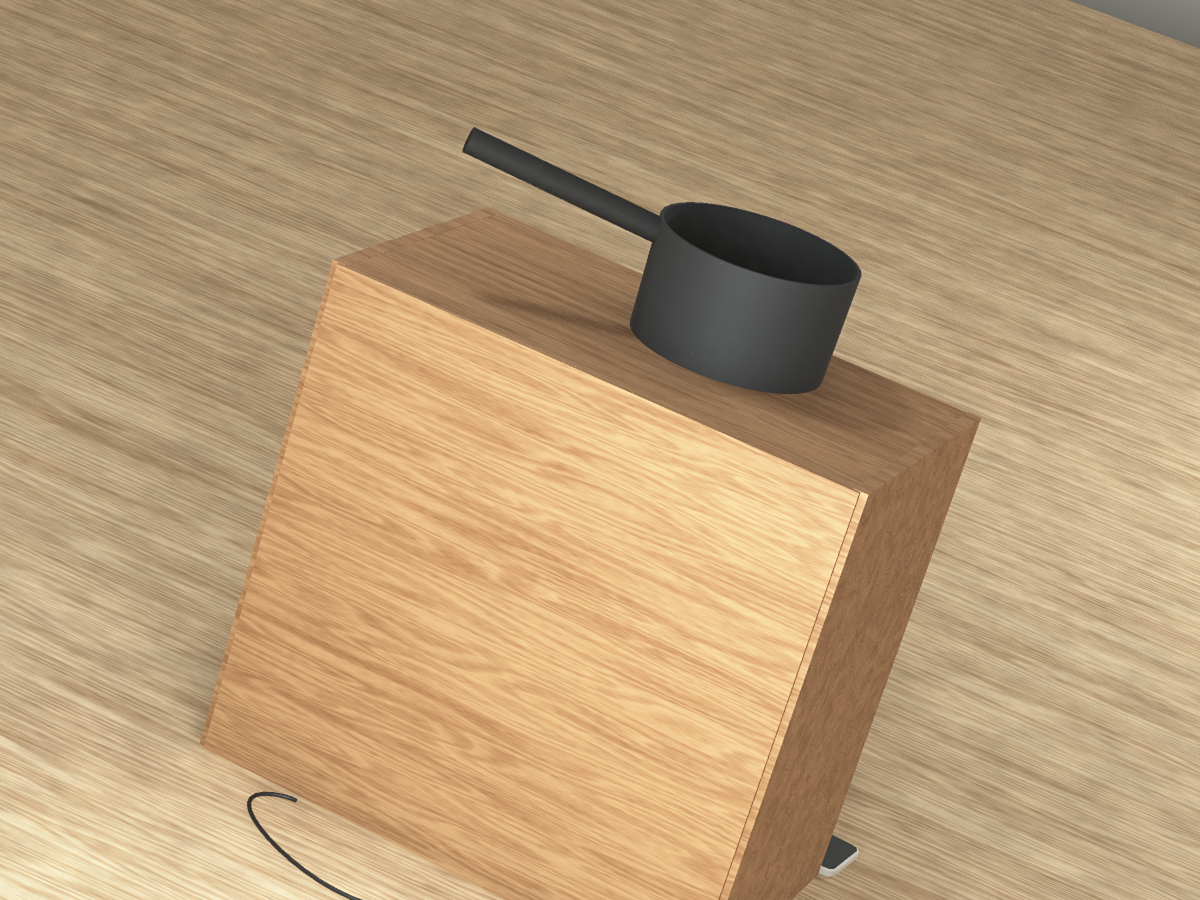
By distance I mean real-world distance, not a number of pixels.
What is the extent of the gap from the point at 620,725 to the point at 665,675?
2.35 inches

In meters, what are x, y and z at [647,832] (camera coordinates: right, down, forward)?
(0.037, 0.302, 2.531)

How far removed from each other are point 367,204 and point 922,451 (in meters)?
1.791

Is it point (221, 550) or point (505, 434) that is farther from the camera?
point (221, 550)

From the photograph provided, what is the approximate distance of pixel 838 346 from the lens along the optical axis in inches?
166.04

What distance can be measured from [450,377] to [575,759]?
0.319m

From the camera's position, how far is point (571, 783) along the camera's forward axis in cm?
254.9

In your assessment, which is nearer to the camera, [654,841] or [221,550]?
[654,841]

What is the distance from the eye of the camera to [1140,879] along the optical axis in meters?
2.979

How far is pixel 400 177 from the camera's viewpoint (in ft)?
14.266

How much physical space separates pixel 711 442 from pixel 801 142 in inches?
109.36

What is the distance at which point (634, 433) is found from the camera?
246.0cm

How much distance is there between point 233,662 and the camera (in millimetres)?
2656

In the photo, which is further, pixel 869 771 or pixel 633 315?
pixel 869 771

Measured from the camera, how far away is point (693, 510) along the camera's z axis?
8.050 feet

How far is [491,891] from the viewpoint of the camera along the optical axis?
102.43 inches

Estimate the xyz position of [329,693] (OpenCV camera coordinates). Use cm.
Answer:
(-22.1, 19.9, 262.4)

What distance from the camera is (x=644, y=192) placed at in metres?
4.626

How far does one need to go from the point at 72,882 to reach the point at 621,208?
2.228ft

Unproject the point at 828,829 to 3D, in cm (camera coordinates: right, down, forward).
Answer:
(19.7, 32.7, 276.1)

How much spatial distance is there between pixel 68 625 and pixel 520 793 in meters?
0.492
